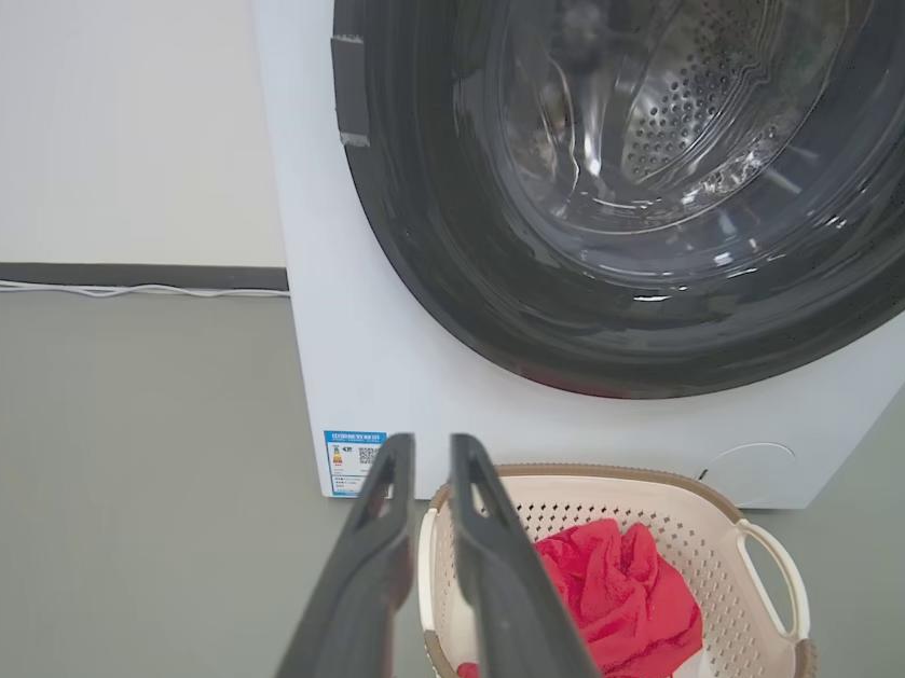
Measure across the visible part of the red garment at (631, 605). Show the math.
Actual size ~ 15.9 cm
Edge pixels: (588, 524), (668, 676)
Apparent size = sqrt((668 - 588)**2 + (676 - 524)**2) = 172 px
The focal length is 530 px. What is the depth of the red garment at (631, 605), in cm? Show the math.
Depth = focal length * actual size / apparent size = 530 * 15.9 / 172 = 49.0 cm
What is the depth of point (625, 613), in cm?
46.8
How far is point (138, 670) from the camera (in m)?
0.512
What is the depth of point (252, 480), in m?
0.715
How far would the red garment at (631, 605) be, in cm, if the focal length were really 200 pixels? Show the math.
Depth = focal length * actual size / apparent size = 200 * 15.9 / 172 = 18.5 cm
